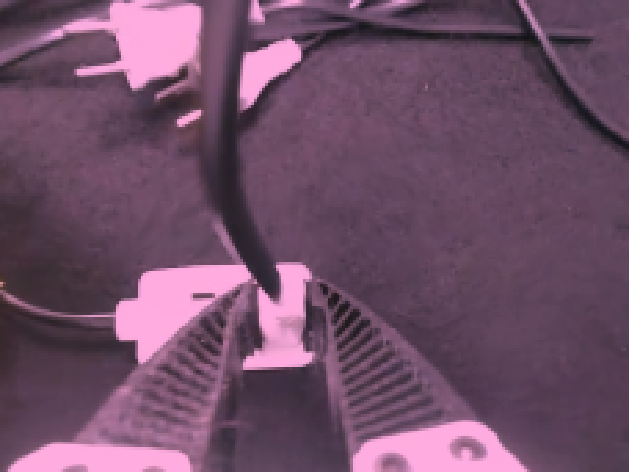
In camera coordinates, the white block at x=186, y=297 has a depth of 14.2 cm.
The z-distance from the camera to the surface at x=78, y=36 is 17.4 cm.
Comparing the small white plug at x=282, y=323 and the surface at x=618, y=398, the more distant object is the surface at x=618, y=398.
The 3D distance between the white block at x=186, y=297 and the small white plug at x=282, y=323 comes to 3.6 cm.
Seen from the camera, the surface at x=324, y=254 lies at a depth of 15.9 cm.
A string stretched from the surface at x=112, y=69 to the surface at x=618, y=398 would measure 19.8 cm.
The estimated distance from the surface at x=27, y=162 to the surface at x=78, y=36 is 5.0 cm.
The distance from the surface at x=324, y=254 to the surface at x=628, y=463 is 11.4 cm.
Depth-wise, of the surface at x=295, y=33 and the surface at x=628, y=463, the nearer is the surface at x=628, y=463.
